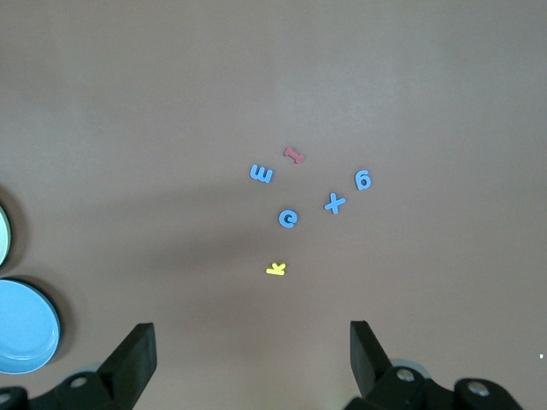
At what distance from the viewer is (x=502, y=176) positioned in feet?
1.86

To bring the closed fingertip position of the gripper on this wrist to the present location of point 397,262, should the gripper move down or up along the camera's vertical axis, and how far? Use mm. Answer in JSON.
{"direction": "down", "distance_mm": 43}

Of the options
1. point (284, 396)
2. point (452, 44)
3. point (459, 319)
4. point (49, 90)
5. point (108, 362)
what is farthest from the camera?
point (284, 396)

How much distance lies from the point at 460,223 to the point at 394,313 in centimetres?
20.6

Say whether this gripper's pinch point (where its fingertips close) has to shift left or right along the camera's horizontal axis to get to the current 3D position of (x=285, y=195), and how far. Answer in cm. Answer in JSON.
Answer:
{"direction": "right", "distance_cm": 3.0}

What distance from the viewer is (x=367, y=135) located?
56.2 cm

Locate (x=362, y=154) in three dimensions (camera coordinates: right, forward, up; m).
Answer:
(0.150, 0.568, 0.090)

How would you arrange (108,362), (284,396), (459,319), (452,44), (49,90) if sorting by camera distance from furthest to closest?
(284,396) → (459,319) → (49,90) → (452,44) → (108,362)

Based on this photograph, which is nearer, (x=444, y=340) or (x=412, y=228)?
(x=412, y=228)

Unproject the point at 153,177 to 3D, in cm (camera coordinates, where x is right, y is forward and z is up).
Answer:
(-21.7, 58.9, 5.2)

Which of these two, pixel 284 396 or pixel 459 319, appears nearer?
pixel 459 319

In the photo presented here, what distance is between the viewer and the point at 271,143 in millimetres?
570

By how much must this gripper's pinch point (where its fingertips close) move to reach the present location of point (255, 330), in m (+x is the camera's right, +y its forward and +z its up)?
(-0.028, 0.476, -0.182)

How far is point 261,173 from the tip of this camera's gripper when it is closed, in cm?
43.0

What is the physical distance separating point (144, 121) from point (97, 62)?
123 millimetres

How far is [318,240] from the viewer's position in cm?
60.0

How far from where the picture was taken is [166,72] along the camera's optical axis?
0.55 metres

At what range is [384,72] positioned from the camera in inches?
21.30

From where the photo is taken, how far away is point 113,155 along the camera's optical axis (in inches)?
22.99

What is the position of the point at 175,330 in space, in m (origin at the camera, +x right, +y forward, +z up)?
(-0.196, 0.647, -0.245)

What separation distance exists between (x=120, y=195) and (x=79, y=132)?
129mm

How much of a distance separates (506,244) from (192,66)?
63.3 cm

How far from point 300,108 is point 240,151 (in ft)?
0.41

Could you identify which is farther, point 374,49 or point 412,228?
point 412,228

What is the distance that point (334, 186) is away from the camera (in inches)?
22.87

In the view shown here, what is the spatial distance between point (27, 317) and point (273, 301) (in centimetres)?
48.6

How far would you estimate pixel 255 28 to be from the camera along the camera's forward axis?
535mm
